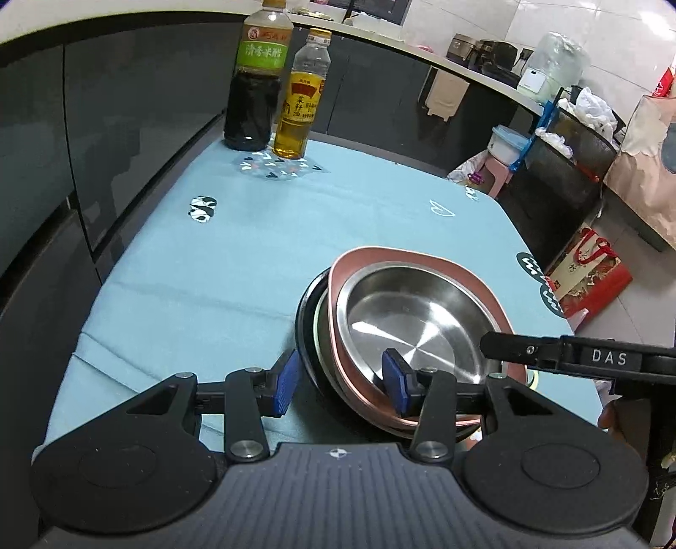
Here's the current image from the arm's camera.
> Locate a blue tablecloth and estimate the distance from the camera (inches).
(211, 262), 12 inches
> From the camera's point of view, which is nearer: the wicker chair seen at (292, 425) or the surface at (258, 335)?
not visible
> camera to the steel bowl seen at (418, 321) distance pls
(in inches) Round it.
8 inches
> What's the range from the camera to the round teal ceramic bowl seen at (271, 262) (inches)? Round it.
no round teal ceramic bowl in view
